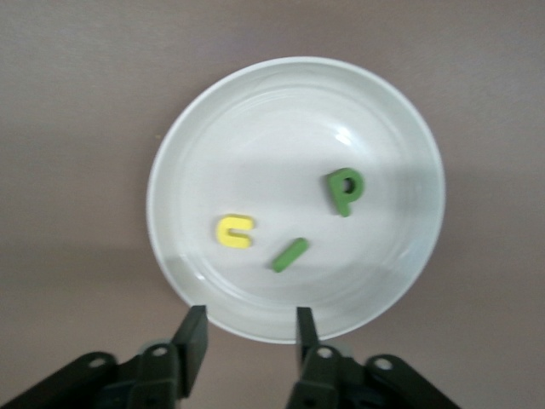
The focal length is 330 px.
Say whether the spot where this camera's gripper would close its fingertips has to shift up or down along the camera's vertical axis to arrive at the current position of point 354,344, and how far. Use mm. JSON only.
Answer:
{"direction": "down", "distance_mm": 60}

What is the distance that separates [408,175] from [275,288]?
12.9cm

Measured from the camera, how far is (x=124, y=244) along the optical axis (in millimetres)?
240

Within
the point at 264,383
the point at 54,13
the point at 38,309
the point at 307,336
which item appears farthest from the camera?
the point at 264,383

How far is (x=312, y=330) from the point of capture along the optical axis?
13.4 centimetres

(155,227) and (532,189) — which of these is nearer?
(155,227)

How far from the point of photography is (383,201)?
0.788 ft

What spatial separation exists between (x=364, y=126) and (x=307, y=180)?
0.173ft

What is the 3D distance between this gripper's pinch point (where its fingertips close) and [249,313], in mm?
95

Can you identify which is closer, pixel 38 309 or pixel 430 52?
pixel 430 52

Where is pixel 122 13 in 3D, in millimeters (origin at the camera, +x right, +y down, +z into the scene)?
(-94, -119, 201)

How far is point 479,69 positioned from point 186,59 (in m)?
0.201

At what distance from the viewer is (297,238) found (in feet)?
0.808

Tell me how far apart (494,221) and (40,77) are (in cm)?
34.2

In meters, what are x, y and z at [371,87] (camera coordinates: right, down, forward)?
(0.062, -0.076, 0.209)

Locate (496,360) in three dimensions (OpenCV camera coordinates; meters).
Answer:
(0.204, 0.142, 0.300)

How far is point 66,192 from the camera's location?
0.227m

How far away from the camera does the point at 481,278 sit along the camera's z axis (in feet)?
0.904

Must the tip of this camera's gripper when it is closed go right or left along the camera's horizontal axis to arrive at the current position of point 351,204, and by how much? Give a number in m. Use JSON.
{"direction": "right", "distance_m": 0.067}

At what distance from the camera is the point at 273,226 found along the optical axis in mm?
242

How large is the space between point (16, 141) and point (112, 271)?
0.108 m

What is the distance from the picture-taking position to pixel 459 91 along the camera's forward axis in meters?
0.232

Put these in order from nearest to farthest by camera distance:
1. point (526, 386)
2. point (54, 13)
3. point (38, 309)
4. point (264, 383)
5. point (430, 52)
point (54, 13) < point (430, 52) < point (38, 309) < point (264, 383) < point (526, 386)

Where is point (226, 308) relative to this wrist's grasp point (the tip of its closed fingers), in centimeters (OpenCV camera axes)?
(-2.6, 1.9, 8.9)

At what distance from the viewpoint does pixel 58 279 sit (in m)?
0.244

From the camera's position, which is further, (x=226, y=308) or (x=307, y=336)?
(x=226, y=308)

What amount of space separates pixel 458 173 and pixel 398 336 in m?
0.146
